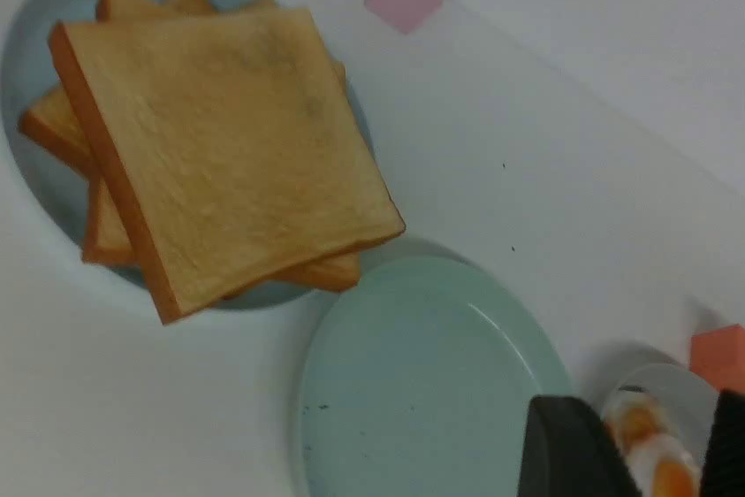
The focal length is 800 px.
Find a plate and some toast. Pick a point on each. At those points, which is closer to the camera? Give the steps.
Plate: pixel (430, 365), depth: about 41.7 cm
Toast: pixel (265, 202), depth: about 30.3 cm
Depths: 30.3 < 41.7
Closer: toast
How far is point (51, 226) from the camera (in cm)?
31.9
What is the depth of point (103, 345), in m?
0.315
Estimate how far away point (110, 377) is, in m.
0.313
